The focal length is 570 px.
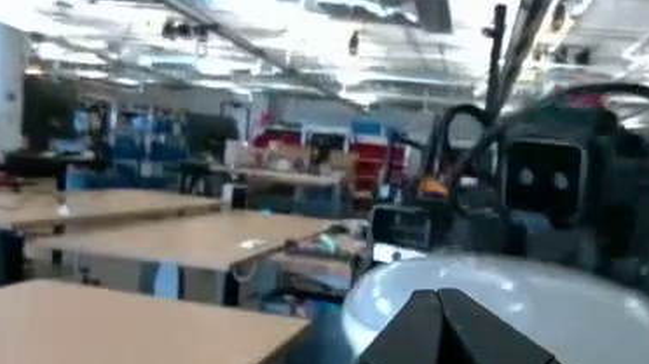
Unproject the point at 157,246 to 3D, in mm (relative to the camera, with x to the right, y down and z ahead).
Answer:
(-622, 248, 2213)

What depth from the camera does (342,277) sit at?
82.48 inches

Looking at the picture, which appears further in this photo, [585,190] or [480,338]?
[585,190]

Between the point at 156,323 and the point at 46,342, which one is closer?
the point at 46,342

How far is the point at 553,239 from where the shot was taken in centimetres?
25.9

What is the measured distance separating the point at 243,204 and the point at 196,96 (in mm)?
2423

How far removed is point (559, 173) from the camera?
0.920 ft

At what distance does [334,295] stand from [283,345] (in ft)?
3.915

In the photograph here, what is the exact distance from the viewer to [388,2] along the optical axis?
5261mm

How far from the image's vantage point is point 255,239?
8.314 feet

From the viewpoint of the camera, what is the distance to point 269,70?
19.335ft

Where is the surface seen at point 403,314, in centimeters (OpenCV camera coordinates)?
(1.3, 2.2, 9.0)

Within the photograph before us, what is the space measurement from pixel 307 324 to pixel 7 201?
2000mm

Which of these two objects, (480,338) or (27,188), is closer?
(480,338)

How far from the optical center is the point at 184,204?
332.7 cm

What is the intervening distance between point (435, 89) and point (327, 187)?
1.698 metres

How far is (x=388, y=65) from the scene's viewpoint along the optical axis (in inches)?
225.15

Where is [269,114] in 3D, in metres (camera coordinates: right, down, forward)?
(-0.531, -0.674, 5.839)

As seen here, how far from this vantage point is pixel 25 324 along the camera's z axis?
3.748 ft

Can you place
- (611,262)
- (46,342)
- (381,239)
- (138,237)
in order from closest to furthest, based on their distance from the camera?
(611,262)
(381,239)
(46,342)
(138,237)

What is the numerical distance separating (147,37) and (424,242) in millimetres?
5967

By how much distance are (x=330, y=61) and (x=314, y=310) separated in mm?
3888

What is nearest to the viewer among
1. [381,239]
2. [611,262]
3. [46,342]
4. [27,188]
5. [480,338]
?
[480,338]
